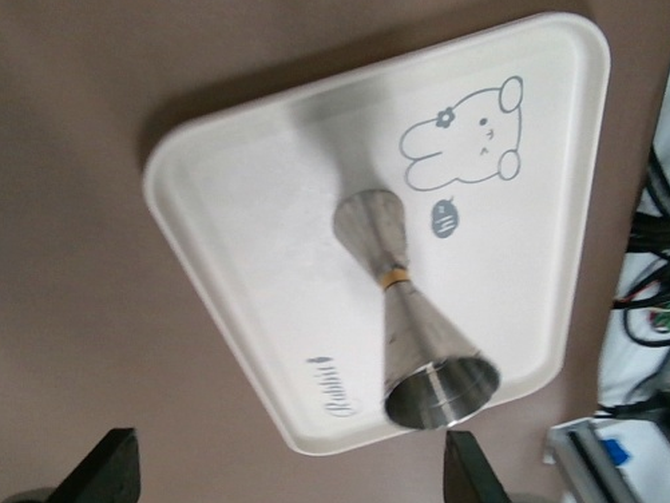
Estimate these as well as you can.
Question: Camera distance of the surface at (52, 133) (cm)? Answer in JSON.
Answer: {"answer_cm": 21.9}

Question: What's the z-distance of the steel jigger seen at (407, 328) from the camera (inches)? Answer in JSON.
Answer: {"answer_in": 8.2}

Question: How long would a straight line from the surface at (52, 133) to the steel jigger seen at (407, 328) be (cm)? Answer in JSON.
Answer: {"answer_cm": 17.1}

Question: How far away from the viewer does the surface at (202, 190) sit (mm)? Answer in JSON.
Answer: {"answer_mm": 250}

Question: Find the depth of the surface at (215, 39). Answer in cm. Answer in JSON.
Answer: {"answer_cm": 20.9}

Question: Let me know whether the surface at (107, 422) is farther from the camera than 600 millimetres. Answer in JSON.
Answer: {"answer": false}

